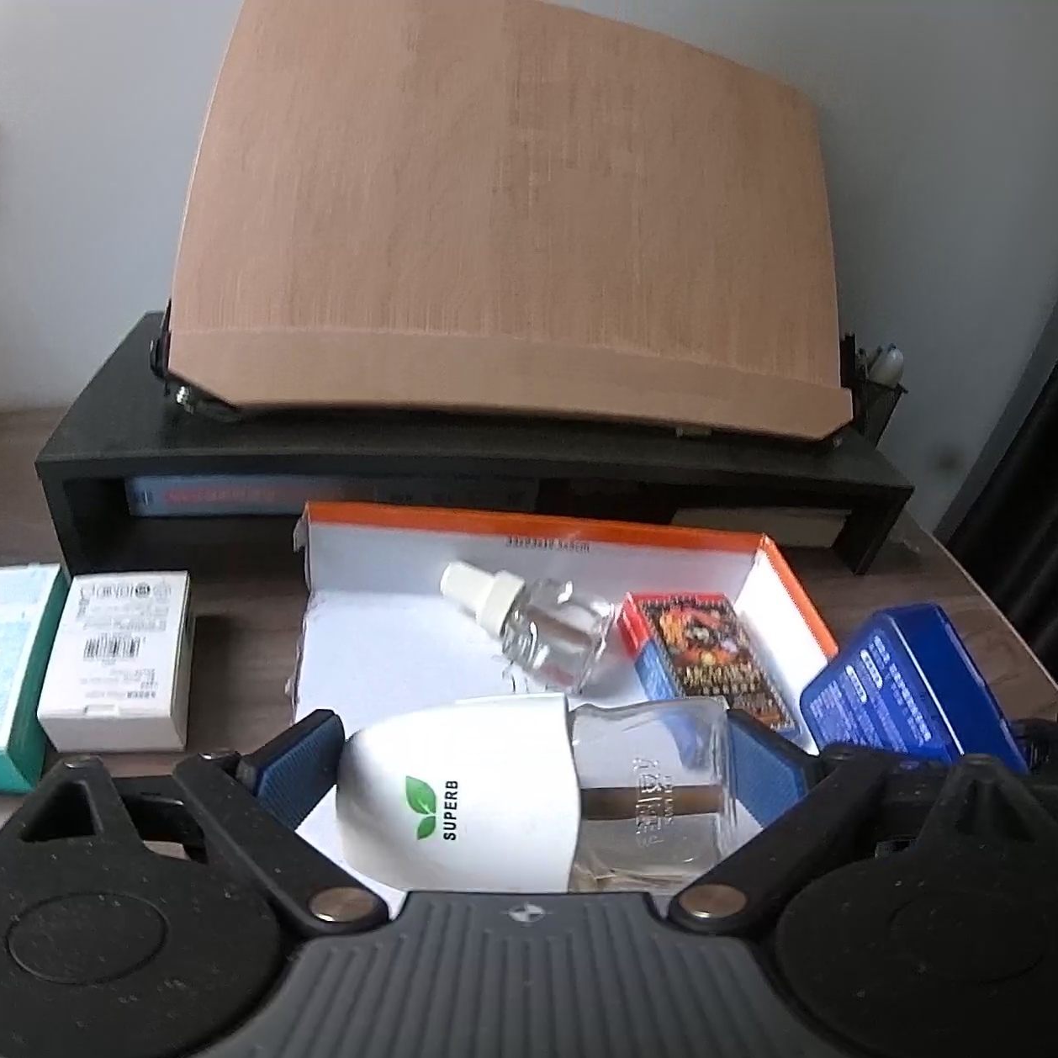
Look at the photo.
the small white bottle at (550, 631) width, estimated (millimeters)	35
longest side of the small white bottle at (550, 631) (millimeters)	76
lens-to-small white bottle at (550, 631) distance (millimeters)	258
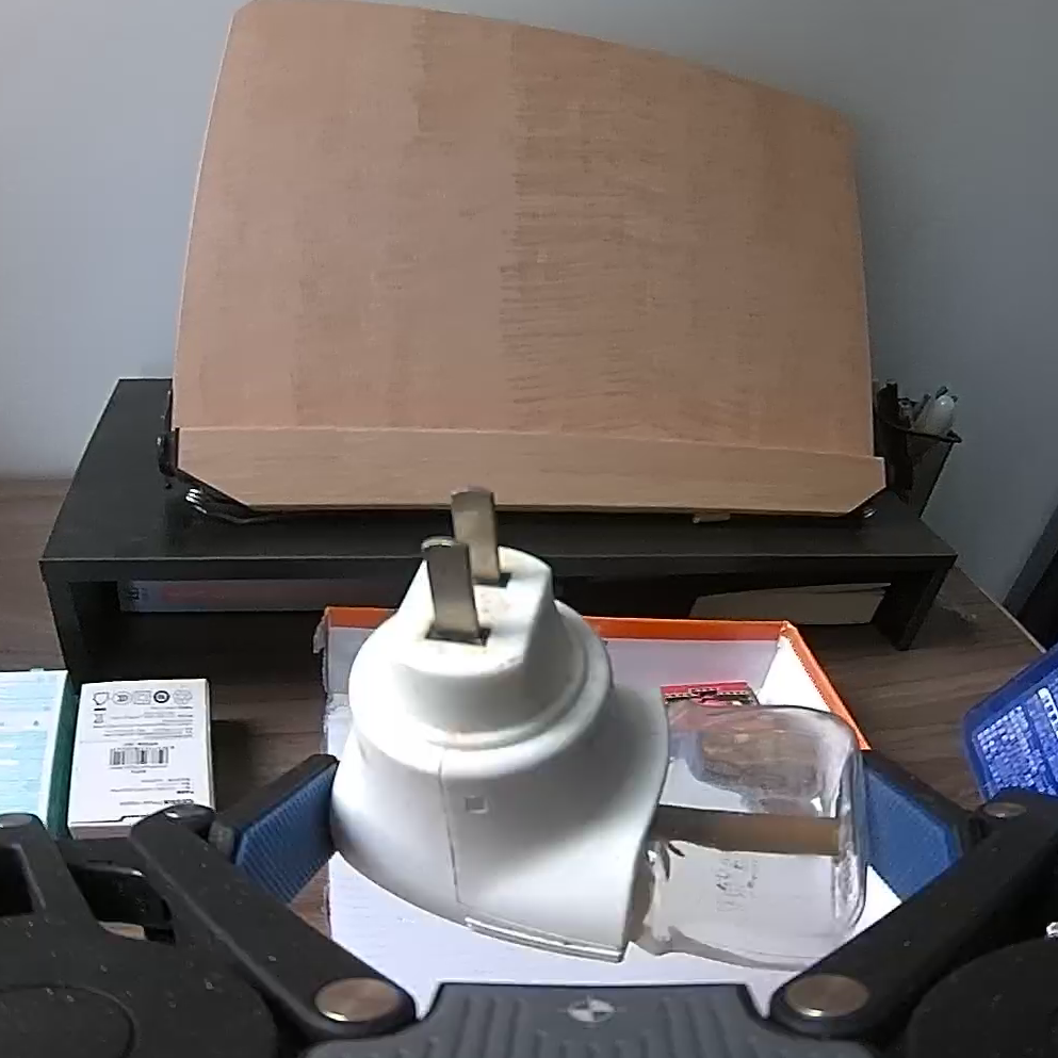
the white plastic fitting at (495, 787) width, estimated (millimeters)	47
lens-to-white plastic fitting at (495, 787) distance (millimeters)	104
